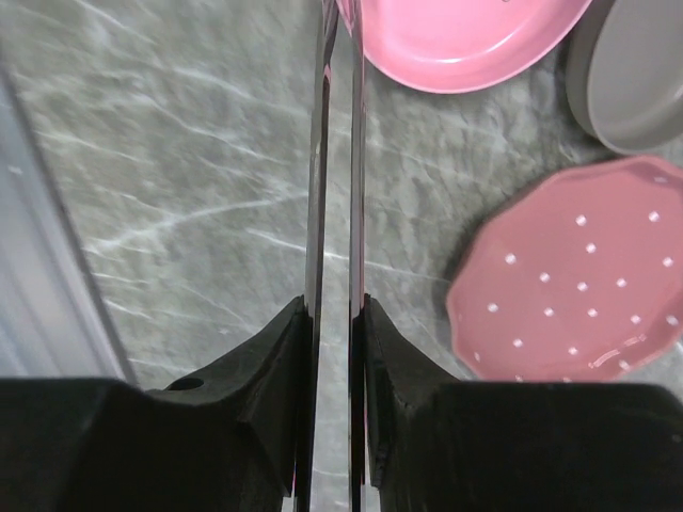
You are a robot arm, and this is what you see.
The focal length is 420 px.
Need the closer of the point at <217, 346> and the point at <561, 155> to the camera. Between the point at <217, 346> and the point at <561, 155>, the one closer to the camera is the point at <561, 155>.
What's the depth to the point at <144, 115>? The z-distance from the camera to the point at <144, 115> is 226 mm.
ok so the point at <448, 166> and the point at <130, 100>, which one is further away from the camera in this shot Of the point at <448, 166> and the point at <130, 100>, the one farther from the camera is the point at <448, 166>.
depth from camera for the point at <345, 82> The camera is separated from the point at <345, 82> by 228 mm.
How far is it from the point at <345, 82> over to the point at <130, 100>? A string stretched from the point at <345, 82> to the point at <130, 100> would measure 115 mm.
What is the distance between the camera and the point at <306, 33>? Looking through the camera, the point at <306, 33> is about 215 mm away.
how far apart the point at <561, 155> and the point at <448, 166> The 3D distance between the point at <561, 155> and the point at <448, 166> comes to 72 mm.
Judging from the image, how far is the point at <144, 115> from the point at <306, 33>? Going straight from the point at <144, 115> to the point at <306, 33> covers 98 mm.
